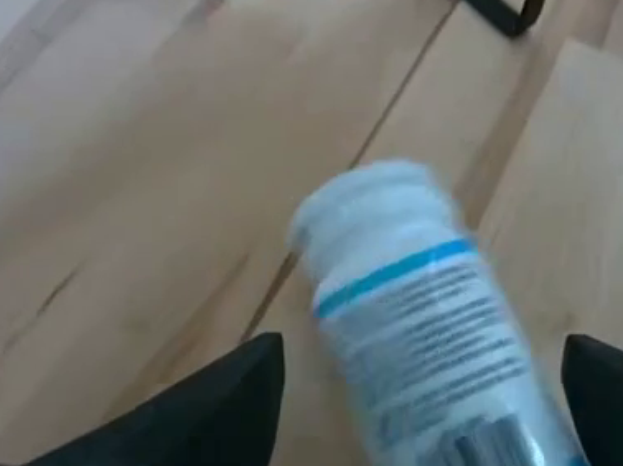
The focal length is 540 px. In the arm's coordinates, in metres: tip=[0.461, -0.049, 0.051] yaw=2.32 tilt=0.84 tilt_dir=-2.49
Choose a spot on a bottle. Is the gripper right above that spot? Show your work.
Bottle: at (434, 381)
Going straight down, the gripper lands at: (426, 356)
Gap right in the image ~ -0.003 m
Gap up in the image ~ -0.012 m
Image right, in the arm's axes = (cos(yaw), sin(yaw)) = (cos(2.32), sin(2.32)) = (-0.681, 0.732)
Image up, in the arm's axes = (-sin(yaw), cos(yaw)) = (-0.732, -0.681)
Move = gap right * image right + gap up * image up = -0.003 * (-0.681, 0.732) + (-0.012) * (-0.732, -0.681) = (0.011, 0.006) m
Goal = tip + move = (0.461, -0.049) + (0.011, 0.006) = (0.472, -0.043) m
Length of the move = sqrt(0.011**2 + 0.006**2) = 0.013 m
Lined up (within 0.02 m)? 0.013 < 0.02, so yes
